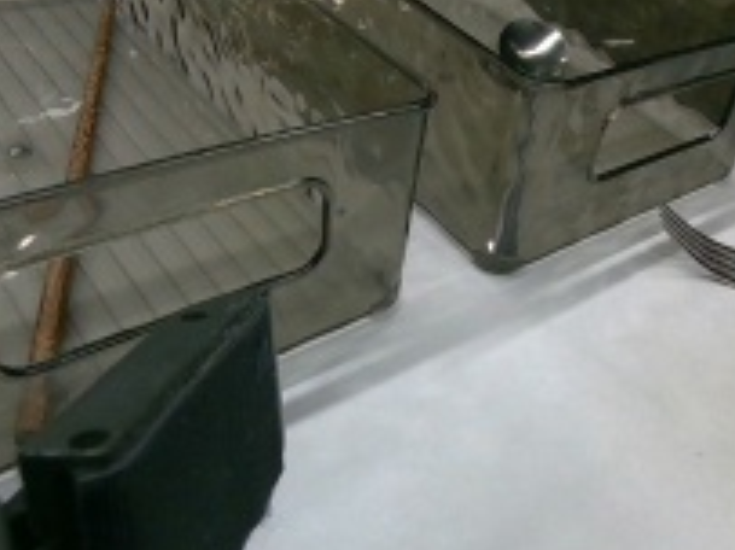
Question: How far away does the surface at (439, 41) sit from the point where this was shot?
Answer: around 25 cm

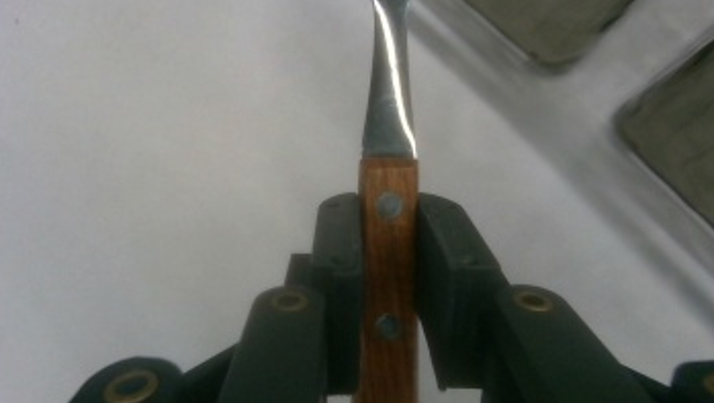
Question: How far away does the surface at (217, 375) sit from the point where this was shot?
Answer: around 6 cm

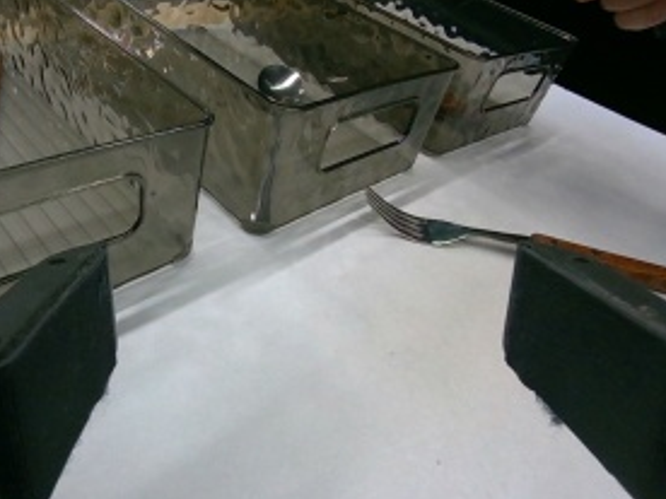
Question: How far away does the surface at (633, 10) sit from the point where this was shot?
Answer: around 34 cm

